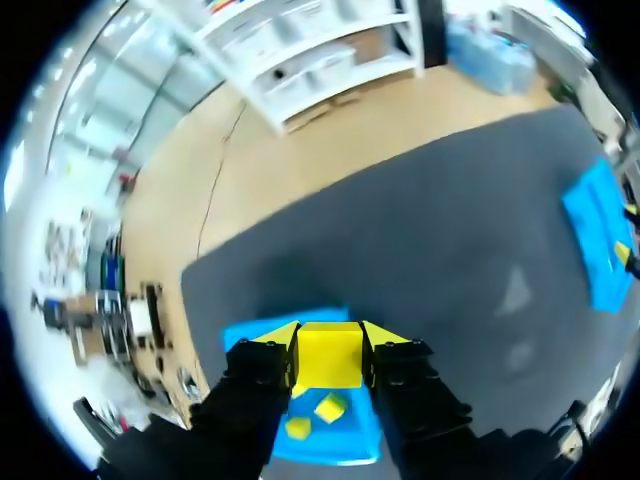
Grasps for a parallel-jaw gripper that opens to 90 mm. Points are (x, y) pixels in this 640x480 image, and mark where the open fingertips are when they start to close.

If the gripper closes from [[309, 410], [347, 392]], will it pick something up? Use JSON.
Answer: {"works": true}

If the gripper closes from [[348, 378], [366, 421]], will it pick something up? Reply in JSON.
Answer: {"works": false, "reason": "misses"}

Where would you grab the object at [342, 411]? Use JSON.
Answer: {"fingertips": [[314, 398], [351, 414]]}

